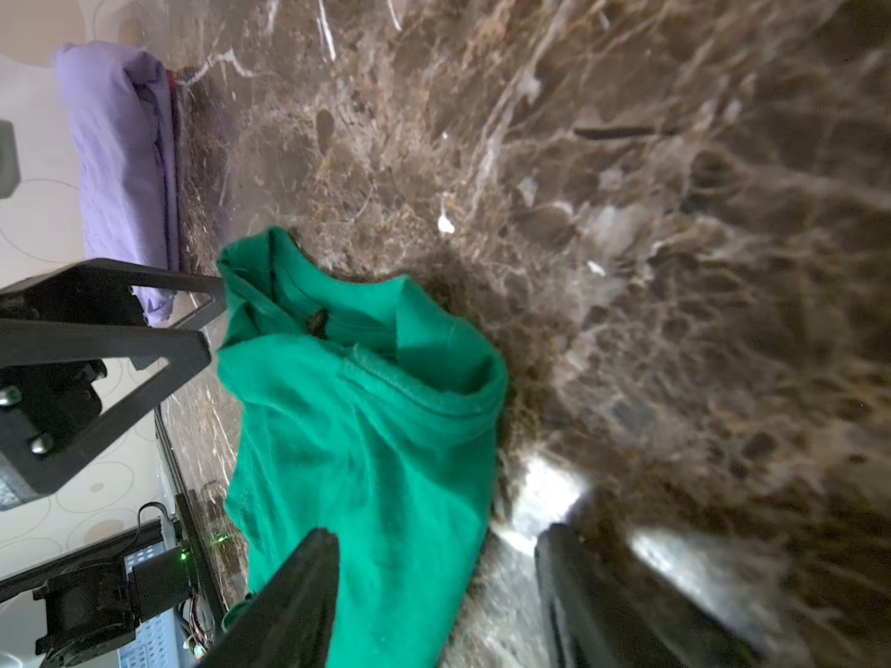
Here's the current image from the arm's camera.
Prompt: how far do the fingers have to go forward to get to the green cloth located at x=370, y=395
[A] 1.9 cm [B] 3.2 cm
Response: [B]

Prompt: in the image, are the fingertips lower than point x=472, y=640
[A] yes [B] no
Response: [B]

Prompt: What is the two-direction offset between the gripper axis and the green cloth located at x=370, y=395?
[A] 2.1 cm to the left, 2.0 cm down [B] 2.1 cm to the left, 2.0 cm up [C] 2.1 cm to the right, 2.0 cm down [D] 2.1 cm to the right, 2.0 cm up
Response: [B]

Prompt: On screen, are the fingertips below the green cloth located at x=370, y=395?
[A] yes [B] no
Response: [A]

